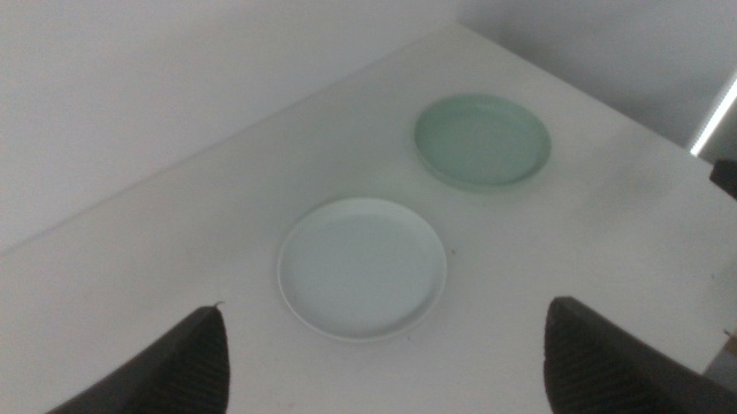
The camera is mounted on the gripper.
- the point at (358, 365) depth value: 53.3 centimeters.
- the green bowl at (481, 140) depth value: 73.7 centimeters.
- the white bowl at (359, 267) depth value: 61.4 centimeters.
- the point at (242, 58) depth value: 69.0 centimeters.
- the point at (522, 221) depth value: 64.8 centimeters.
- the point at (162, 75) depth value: 62.5 centimeters.
